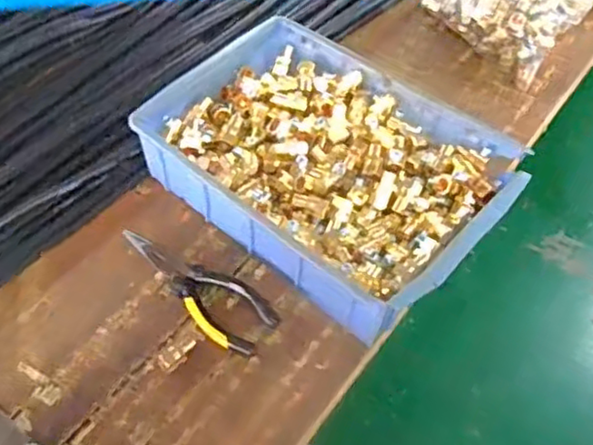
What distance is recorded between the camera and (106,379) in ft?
1.688

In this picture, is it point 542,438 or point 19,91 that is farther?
point 542,438

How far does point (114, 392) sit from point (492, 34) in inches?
21.46

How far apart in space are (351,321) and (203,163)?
193 mm

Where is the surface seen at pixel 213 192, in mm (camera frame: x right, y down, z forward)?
(-72, -26, 564)

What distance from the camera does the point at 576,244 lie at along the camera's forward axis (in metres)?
1.480

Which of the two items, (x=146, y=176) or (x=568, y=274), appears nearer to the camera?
(x=146, y=176)

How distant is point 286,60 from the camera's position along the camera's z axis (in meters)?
0.657

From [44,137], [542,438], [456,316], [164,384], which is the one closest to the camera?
[164,384]

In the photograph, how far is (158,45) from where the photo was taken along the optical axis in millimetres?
724

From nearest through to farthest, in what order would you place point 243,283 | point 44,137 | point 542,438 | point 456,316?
point 243,283, point 44,137, point 542,438, point 456,316

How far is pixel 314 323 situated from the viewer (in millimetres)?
551

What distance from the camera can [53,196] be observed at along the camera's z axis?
59.7cm

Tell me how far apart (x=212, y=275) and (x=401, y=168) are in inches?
7.60

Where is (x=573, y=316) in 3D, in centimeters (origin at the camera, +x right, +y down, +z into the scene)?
(59.0, 20.0, 137.9)

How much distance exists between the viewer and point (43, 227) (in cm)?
58.2

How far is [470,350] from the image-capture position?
1364mm

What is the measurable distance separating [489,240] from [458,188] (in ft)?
3.219

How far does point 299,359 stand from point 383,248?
4.52 inches

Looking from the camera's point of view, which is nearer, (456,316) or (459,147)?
(459,147)

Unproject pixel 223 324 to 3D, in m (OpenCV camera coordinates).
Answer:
(-0.061, 0.086, 0.545)

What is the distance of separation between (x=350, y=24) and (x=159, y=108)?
1.009 feet

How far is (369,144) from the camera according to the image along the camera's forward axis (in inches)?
23.03
